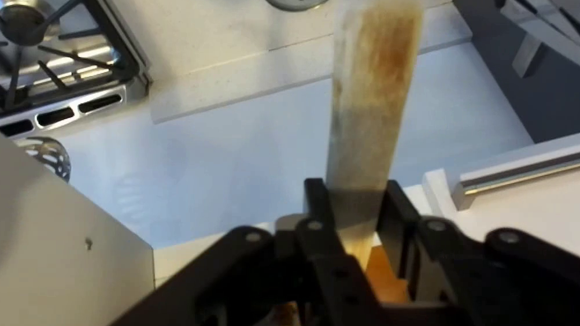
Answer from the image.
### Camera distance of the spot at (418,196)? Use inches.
16.2 inches

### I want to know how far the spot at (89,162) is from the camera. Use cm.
84.6 centimeters

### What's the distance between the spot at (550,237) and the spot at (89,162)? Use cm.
79.2 centimeters

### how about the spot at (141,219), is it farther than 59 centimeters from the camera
yes

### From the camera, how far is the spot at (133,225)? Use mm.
771 millimeters

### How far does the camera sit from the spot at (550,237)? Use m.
0.358 meters

